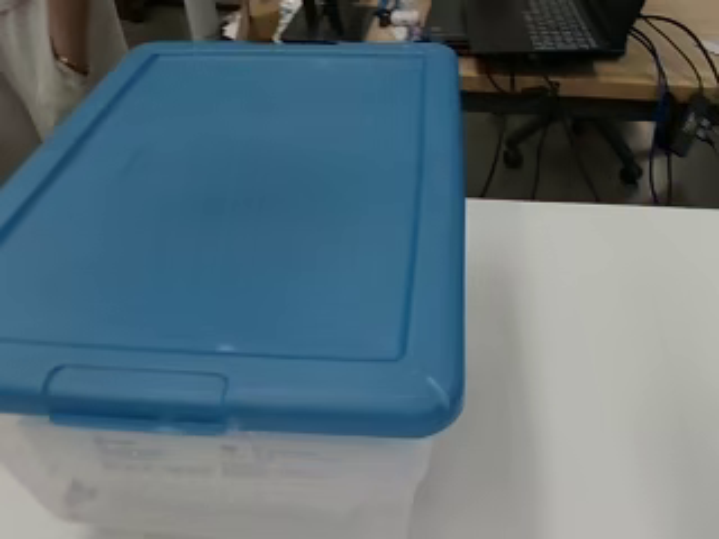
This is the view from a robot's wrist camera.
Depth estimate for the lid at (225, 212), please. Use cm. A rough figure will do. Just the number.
35

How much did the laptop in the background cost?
I can't tell its price from a photo.

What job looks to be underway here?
It's not clear, but it may involve handling or opening the storage box.

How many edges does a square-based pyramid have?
Eight edges

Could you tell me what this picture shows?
A clear plastic storage box with a blue lid sits on a white table, with a laptop and cables on a wooden desk behind it and part of a person at the left.

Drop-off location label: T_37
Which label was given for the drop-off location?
The drop-off location label is T_37.

